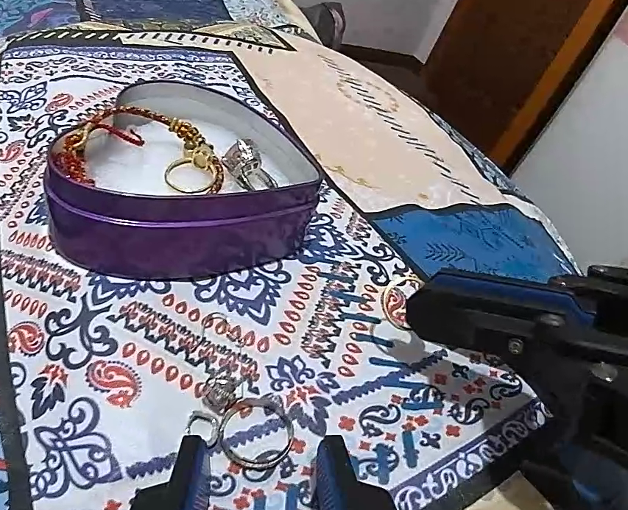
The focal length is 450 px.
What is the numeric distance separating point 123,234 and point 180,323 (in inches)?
1.39

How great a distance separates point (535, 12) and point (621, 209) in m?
1.11

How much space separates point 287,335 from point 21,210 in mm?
124

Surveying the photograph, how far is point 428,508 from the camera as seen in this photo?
11.2 centimetres

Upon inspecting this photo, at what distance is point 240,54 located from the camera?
0.33 metres

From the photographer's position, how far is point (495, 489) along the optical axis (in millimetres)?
116

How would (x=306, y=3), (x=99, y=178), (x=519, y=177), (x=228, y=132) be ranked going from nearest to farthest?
(x=99, y=178) < (x=228, y=132) < (x=519, y=177) < (x=306, y=3)

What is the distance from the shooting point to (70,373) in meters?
0.12

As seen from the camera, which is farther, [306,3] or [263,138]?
[306,3]

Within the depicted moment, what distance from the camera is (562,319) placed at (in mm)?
112

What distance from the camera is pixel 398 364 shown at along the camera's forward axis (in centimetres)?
15.6

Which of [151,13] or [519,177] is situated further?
[519,177]

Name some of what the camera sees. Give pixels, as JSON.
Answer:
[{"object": "silver ring", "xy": [256, 433]}]

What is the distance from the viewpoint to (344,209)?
220mm

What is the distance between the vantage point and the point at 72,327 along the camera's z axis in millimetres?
130

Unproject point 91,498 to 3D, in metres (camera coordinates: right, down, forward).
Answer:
(-0.060, 0.064, 0.098)

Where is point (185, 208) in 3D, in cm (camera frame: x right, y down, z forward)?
(-4.0, -1.5, 13.8)

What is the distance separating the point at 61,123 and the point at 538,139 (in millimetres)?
1271
